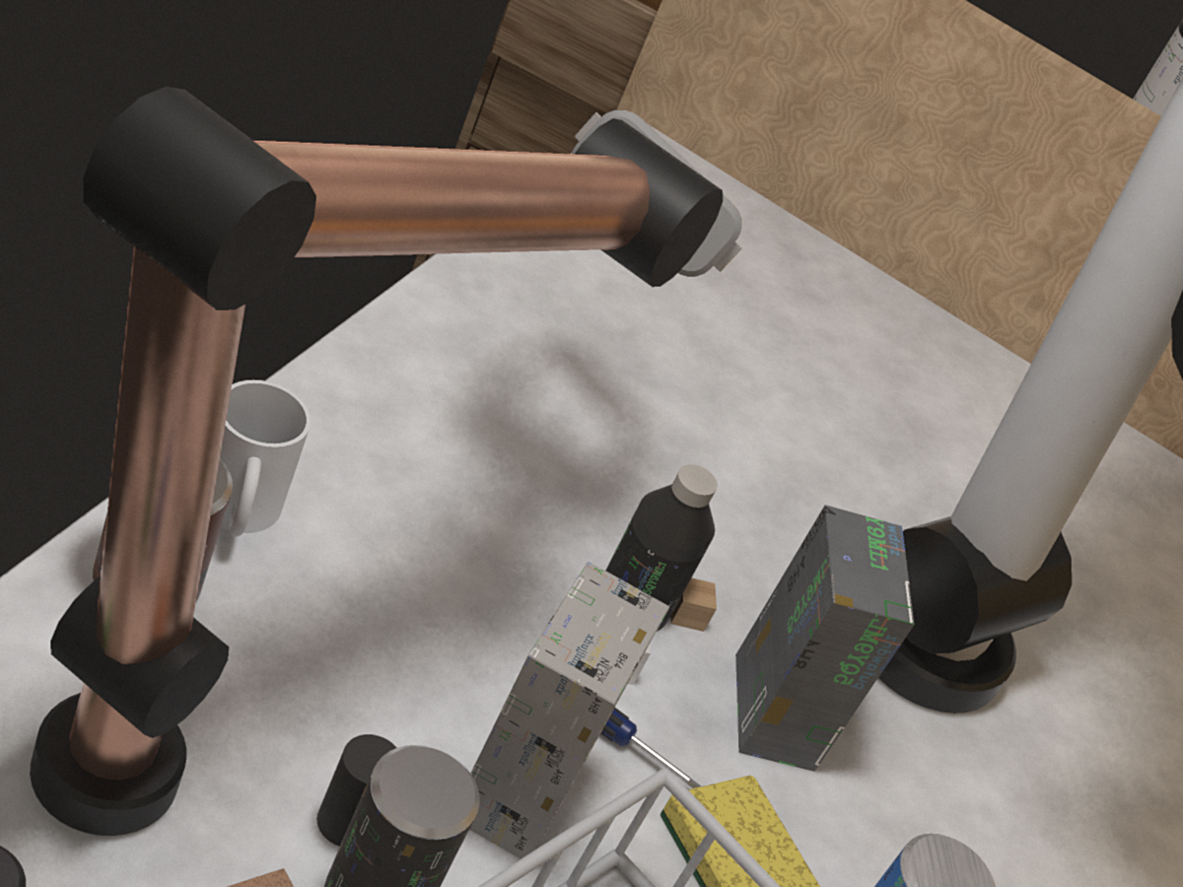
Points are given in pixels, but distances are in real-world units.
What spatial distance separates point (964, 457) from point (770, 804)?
1.690 ft

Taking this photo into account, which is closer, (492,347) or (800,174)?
(492,347)

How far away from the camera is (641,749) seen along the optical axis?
137.4 cm

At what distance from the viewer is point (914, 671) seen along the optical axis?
1.49m

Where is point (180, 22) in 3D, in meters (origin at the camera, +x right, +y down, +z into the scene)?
(-0.621, -0.637, 2.967)

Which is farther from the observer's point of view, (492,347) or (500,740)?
(492,347)

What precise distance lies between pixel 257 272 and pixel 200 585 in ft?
1.64

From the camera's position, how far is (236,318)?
91.2 cm

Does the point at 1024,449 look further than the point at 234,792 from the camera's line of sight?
Yes

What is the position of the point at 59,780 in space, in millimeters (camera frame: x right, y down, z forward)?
(-317, 201, 1170)

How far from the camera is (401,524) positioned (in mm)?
1466

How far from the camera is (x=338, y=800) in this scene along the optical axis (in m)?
1.22

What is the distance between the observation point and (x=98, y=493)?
7.344 feet

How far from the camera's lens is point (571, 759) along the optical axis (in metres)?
1.21

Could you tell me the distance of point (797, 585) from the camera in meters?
1.39

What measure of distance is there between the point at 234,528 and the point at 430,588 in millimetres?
157

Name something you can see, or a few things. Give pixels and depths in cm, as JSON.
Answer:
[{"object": "box", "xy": [822, 638], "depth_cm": 133.1}, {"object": "mug", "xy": [261, 461], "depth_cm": 135.8}]

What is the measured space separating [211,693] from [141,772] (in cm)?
11.3
